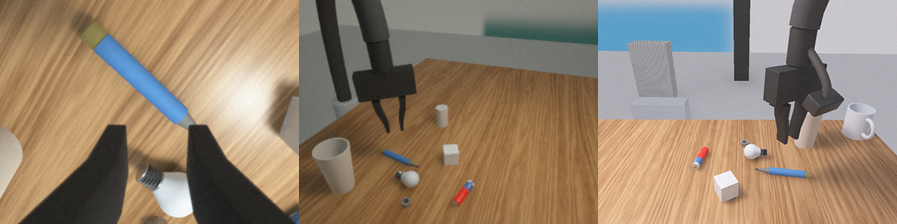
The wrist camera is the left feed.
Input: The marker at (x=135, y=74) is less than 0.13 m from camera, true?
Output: Nope
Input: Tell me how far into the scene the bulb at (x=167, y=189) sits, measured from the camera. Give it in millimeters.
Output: 197 mm
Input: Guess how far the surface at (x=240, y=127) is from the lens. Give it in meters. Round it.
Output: 0.21 m
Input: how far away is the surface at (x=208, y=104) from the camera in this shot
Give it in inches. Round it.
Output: 8 in
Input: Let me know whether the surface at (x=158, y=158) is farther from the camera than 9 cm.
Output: Yep
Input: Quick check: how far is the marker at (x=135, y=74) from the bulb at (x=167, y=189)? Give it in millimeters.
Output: 91 mm
